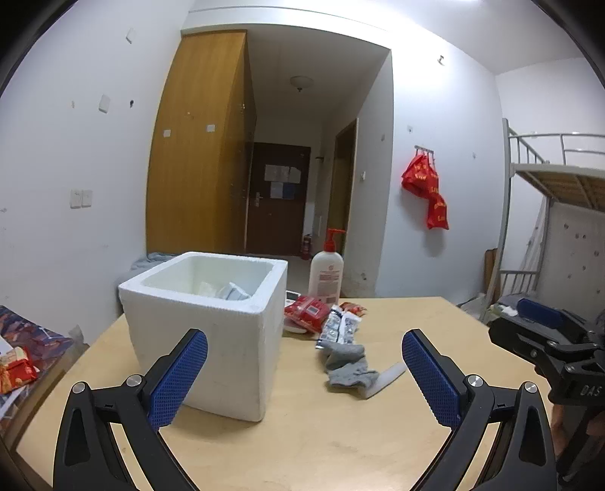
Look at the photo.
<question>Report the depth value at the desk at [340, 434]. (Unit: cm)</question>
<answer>22.3</answer>
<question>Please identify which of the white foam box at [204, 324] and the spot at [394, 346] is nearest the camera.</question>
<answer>white foam box at [204, 324]</answer>
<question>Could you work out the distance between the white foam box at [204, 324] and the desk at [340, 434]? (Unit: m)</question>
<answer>0.204</answer>
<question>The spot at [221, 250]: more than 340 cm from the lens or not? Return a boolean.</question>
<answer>False</answer>
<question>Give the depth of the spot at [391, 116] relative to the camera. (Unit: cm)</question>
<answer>150.0</answer>
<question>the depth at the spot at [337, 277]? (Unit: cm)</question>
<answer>54.8</answer>
